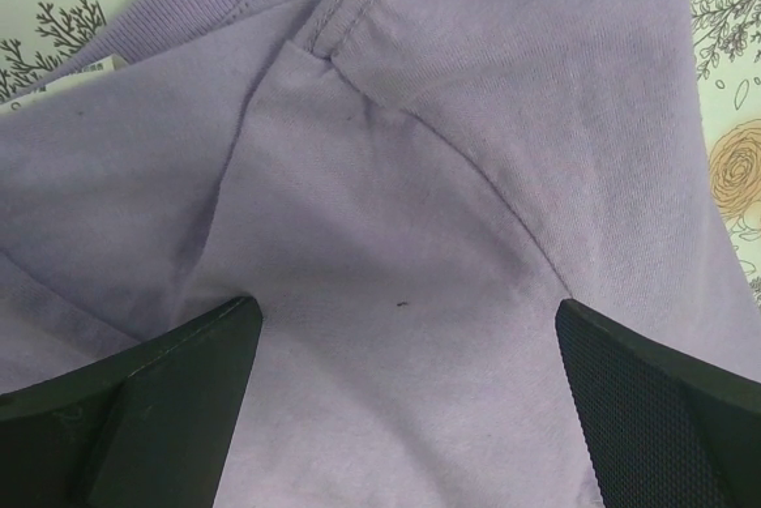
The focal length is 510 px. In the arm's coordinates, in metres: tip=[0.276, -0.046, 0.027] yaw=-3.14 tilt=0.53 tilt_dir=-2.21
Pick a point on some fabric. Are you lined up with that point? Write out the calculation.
Fabric: pixel (427, 145)
Where the gripper would land: (391, 293)
Error right in the image ≈ 0.011 m
Error up in the image ≈ 0.045 m
Image right, in the arm's axes = (cos(yaw), sin(yaw)) = (cos(-3.14), sin(-3.14)) = (-1.000, -0.002)
Image up, in the arm's axes = (-sin(yaw), cos(yaw)) = (0.002, -1.000)
Move = error right × image right + error up × image up = 0.011 × (-1.000, -0.002) + 0.045 × (0.002, -1.000) = (-0.011, -0.045) m
Target = tip + move = (0.276, -0.046) + (-0.011, -0.045) = (0.265, -0.091) m
Distance to move = √((-0.011)² + (-0.045)²) = 0.046 m
Lined up (within 0.02 m)? 0.046 ≥ 0.02, so no
